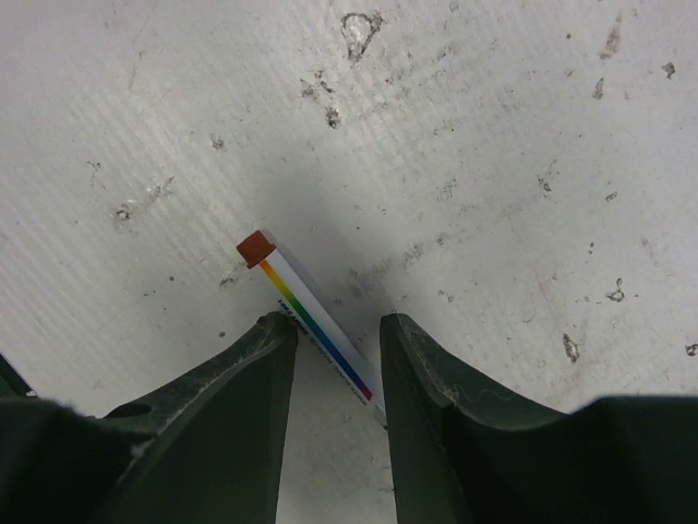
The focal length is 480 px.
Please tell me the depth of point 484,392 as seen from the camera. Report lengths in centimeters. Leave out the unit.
8.1
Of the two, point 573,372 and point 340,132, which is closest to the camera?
point 340,132
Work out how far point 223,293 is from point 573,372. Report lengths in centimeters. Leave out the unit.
12.1
